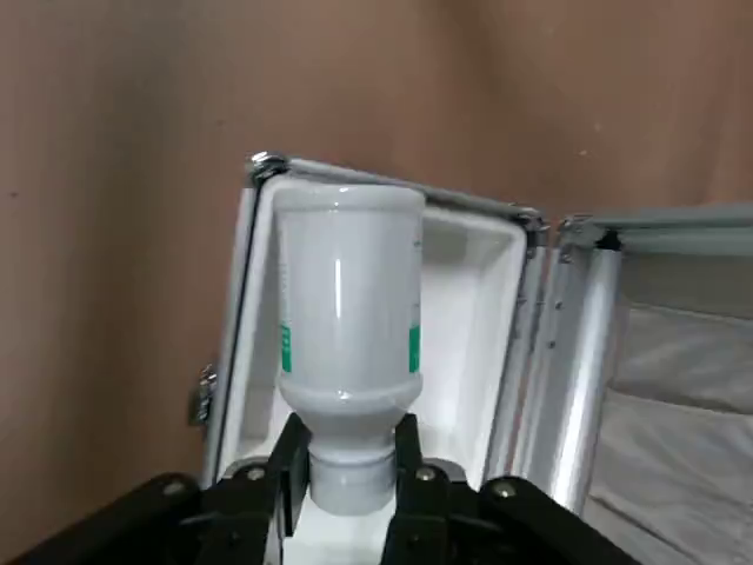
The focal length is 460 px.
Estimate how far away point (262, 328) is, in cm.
22.5
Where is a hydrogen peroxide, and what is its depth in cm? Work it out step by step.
Location: (348, 306)
Endpoints: (350, 185), (350, 514)
Span in pixels = 514 - 185 = 329 px
True span ≈ 9.6 cm
Distance from the camera = focal length × true span / span in pixels = 460 × 9.6 / 329 = 13.4 cm
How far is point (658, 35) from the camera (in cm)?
38.5
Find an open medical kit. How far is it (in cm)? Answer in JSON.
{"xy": [472, 319], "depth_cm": 28.1}
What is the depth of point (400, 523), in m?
0.084
